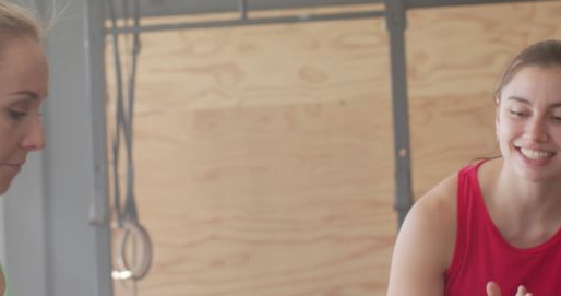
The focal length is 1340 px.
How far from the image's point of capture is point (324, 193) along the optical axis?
5678 millimetres

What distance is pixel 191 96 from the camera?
18.8ft

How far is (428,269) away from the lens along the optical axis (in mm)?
2267

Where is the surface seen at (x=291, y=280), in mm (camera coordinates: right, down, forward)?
(48, 558, 5719)

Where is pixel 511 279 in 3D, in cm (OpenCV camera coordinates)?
(39, 22, 228)

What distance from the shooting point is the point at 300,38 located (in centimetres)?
564

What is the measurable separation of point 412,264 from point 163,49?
3.62m

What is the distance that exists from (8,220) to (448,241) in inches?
158

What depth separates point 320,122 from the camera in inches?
223

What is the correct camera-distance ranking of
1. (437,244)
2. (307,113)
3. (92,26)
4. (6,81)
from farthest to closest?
1. (307,113)
2. (92,26)
3. (437,244)
4. (6,81)

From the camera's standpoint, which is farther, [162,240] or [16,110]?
[162,240]

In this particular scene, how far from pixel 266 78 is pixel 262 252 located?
0.74 m

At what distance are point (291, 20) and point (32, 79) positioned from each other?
294 cm

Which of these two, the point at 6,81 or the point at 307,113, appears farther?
the point at 307,113

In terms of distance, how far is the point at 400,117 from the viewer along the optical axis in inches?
176

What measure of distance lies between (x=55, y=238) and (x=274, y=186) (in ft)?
3.43

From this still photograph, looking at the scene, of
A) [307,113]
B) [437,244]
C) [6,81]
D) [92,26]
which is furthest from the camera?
[307,113]

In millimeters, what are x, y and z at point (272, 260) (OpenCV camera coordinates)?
(-35, 475, 5709)

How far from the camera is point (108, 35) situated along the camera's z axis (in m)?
6.04

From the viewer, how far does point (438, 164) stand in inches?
220

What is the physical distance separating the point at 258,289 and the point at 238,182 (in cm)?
46

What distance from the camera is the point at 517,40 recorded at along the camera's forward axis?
5.55m
